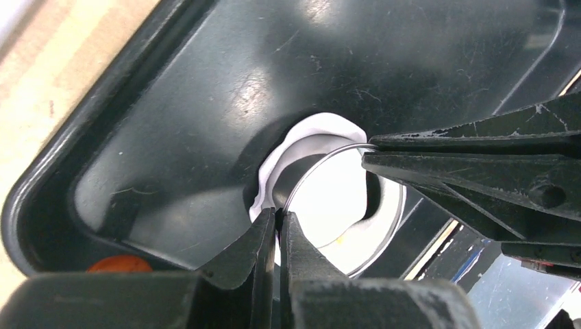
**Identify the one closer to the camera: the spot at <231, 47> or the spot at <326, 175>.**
The spot at <231, 47>

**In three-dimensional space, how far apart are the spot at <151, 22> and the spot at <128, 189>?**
7.4 cm

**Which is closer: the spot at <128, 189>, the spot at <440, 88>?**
The spot at <128, 189>

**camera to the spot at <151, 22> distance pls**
11.4 cm

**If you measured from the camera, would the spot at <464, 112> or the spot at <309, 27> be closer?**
The spot at <309, 27>

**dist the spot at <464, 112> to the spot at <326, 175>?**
14.4 cm

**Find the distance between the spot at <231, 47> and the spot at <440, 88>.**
14.8 cm

